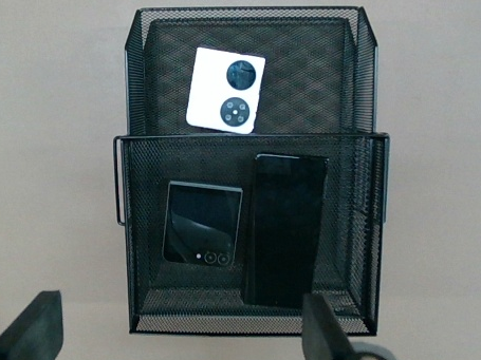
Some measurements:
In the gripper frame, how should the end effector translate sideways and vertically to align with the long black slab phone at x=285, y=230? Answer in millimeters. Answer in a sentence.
In the gripper's frame, pointing the fingers straight at the long black slab phone at x=285, y=230 calls for a shift of 87mm to the right and 47mm down.
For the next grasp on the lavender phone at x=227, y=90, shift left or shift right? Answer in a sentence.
Horizontally, the lavender phone at x=227, y=90 is offset from the gripper to the right.
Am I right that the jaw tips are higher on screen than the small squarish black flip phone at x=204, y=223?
No.
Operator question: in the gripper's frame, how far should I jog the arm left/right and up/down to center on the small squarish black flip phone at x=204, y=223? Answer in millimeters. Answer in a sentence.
To center the small squarish black flip phone at x=204, y=223 on the tool axis, the gripper moves 5mm to the right and 36mm down.
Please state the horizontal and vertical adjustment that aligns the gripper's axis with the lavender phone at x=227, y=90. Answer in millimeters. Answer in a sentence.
In the gripper's own frame, pointing the fingers straight at the lavender phone at x=227, y=90 calls for a shift of 29mm to the right and 95mm up.
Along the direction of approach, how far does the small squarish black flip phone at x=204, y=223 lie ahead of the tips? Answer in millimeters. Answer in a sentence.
For the fingertips to be even with the small squarish black flip phone at x=204, y=223, the arm must advance 234mm.
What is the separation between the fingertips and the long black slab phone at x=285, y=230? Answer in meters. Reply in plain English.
Straight-line range from the fingertips to the long black slab phone at x=285, y=230: 0.264m.
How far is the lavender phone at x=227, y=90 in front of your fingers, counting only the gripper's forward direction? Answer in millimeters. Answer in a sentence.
The approach depth from the fingertips to the lavender phone at x=227, y=90 is about 288mm.
